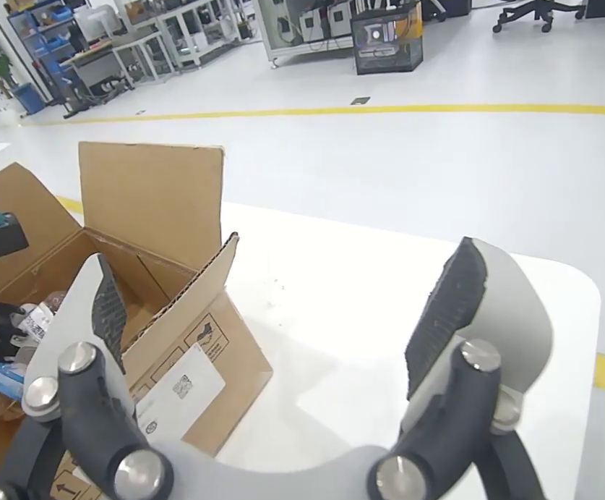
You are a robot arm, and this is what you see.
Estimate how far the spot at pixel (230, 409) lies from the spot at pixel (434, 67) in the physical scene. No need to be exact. It's about 9 feet.
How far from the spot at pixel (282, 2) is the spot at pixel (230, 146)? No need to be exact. They're about 6 feet apart.
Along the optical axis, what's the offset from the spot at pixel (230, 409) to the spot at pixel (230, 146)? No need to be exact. Depth difference is 7 feet.
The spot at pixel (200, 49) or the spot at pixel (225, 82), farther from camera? The spot at pixel (200, 49) is further.
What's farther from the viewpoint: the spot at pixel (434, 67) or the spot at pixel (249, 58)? Probably the spot at pixel (249, 58).
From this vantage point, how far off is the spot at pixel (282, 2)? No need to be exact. Roughly 11 feet.
